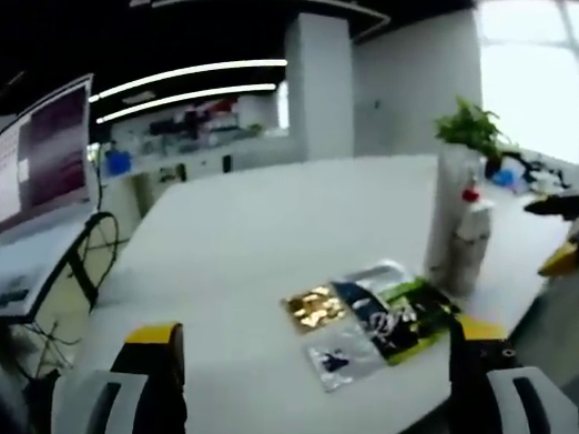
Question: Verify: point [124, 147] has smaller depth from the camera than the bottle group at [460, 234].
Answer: No

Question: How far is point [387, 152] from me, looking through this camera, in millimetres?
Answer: Approx. 2928 millimetres

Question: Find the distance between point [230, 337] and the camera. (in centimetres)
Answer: Approx. 23 centimetres

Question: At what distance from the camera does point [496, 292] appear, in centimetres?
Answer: Approx. 22 centimetres

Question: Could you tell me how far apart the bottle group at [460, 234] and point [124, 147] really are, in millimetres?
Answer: Approx. 5651 millimetres

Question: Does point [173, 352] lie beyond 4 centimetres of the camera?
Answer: Yes

